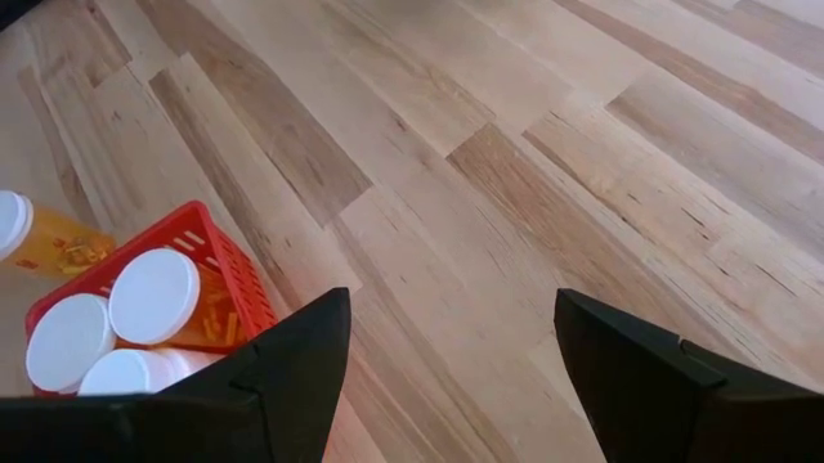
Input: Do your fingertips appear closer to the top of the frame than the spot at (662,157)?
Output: No.
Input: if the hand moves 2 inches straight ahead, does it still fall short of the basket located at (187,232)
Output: Yes.
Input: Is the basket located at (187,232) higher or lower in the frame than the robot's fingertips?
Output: Higher.
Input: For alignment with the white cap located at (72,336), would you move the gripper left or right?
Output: left
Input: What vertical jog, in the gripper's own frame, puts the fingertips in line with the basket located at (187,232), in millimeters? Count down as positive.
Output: 26
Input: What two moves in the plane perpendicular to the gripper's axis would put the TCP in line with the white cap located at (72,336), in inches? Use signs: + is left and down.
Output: 6.9, 2.4
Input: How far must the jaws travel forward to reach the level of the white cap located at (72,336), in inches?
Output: 2.7
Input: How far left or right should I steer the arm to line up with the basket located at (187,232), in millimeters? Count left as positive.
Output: 140
